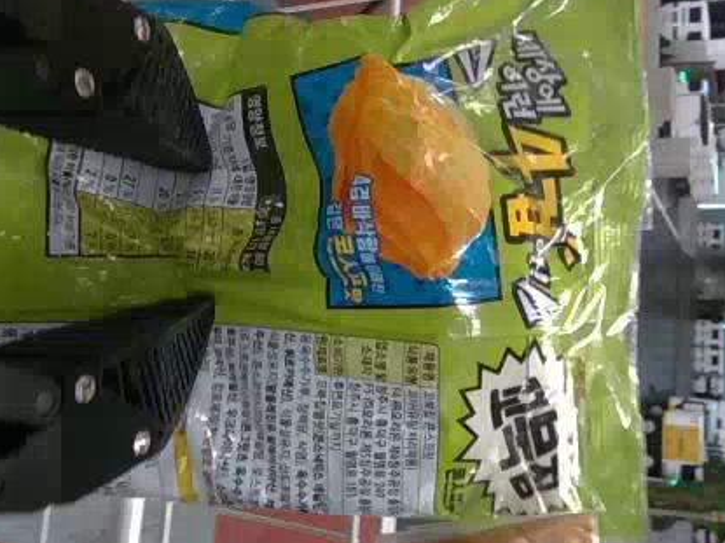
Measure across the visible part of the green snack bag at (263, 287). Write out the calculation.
Physical span: about 12.4 cm
Opposite edges: (263, 16), (263, 505)
Span in pixels = 505 - 16 = 489 px
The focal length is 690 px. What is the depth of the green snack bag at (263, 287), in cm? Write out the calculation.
Depth = focal length * physical span / span in pixels = 690 * 12.4 / 489 = 17.5 cm
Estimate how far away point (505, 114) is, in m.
0.18
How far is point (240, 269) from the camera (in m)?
0.17
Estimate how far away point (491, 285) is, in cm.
17.4
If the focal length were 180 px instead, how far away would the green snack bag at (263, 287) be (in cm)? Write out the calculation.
Depth = focal length * physical span / span in pixels = 180 * 12.4 / 489 = 4.6 cm
